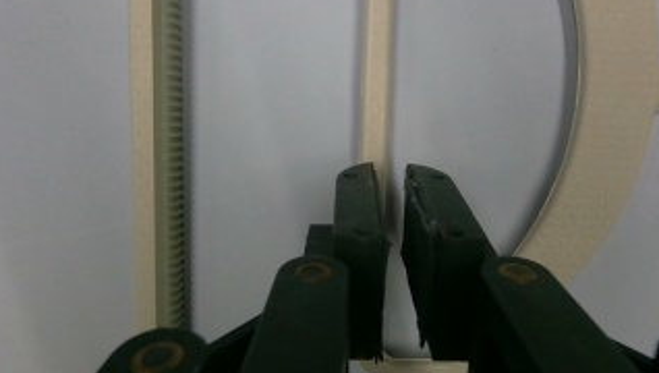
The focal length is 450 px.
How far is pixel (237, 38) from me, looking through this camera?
around 11.2cm
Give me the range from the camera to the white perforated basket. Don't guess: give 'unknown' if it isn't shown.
unknown
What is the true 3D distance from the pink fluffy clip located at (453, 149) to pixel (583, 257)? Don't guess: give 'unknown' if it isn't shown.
unknown
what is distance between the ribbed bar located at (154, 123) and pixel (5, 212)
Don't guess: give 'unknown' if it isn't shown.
around 4.8cm
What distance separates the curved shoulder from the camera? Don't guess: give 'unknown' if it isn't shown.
around 10.6cm
